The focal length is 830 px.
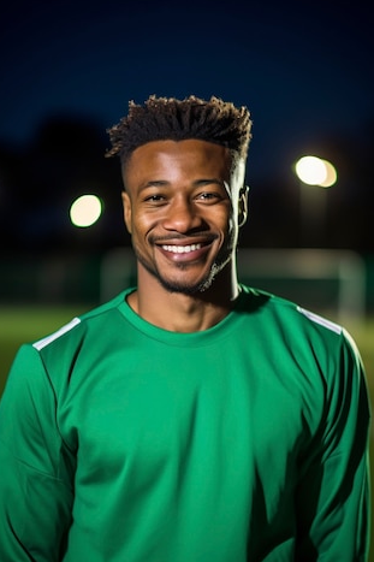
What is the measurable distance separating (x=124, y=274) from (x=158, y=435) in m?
29.3

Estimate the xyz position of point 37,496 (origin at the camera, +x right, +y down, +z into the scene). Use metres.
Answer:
(-0.35, 0.50, 1.91)

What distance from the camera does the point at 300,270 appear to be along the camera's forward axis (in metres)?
30.4

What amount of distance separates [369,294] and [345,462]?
30.0 meters

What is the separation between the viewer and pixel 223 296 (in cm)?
200

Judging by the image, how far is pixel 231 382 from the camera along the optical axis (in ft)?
6.21

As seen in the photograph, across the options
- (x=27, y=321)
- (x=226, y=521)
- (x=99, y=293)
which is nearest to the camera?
(x=226, y=521)

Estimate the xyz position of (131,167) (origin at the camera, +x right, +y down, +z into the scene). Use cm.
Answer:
(-13, -27, 198)

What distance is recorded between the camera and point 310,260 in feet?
112

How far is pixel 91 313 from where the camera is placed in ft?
6.61

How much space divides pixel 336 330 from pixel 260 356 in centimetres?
23

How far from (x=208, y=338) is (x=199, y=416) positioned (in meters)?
0.19

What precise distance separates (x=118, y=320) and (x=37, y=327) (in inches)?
758

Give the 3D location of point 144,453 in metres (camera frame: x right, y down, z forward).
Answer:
(-0.09, 0.39, 1.84)

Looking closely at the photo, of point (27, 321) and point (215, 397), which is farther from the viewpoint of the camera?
point (27, 321)

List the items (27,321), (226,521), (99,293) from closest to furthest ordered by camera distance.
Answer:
1. (226,521)
2. (27,321)
3. (99,293)

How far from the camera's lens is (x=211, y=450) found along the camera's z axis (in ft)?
6.05

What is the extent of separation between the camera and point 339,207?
42207 mm

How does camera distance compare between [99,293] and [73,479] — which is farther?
[99,293]

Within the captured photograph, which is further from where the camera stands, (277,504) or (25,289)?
(25,289)

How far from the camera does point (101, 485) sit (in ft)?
6.13

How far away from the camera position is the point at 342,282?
101ft

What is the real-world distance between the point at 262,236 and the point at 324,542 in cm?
4123
